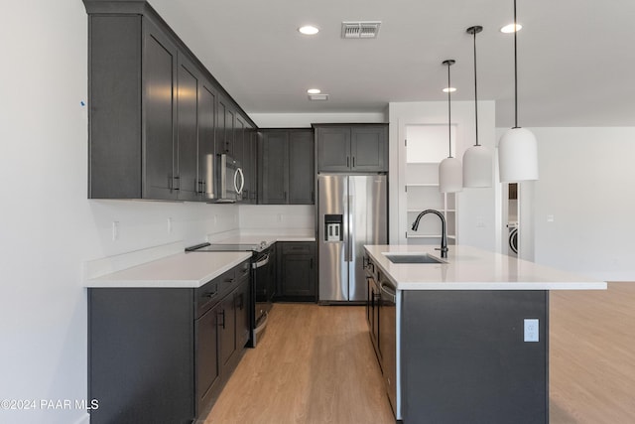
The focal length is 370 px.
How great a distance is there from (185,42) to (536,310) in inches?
124

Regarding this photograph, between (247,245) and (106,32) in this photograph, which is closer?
(106,32)

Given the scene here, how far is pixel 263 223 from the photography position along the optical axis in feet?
18.5

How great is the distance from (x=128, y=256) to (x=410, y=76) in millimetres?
3122

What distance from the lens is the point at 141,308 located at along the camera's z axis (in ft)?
6.88

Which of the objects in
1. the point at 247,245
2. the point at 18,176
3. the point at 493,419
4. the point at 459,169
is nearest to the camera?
the point at 18,176

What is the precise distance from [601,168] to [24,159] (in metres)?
7.95

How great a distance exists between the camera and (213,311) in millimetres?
2385

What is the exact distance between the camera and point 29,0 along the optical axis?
1735 mm

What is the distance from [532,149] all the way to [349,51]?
6.08ft

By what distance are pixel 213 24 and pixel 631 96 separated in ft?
16.6

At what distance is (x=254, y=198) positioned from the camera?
504 cm

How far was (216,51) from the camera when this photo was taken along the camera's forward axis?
325 centimetres

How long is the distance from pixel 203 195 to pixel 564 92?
4.31 meters

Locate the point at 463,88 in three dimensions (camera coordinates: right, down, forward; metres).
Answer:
(1.67, -1.40, 4.28)

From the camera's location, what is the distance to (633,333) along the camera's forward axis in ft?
12.6

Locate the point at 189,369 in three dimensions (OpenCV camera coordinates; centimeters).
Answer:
(-72, 88, 209)

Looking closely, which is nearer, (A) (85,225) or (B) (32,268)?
(B) (32,268)

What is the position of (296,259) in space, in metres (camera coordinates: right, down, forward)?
(-0.29, 0.64, 5.02)

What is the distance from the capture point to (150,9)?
215 cm

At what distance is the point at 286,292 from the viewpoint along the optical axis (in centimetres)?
504

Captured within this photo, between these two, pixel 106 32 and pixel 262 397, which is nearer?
pixel 106 32

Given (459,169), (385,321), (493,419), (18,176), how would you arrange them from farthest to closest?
(459,169)
(385,321)
(493,419)
(18,176)
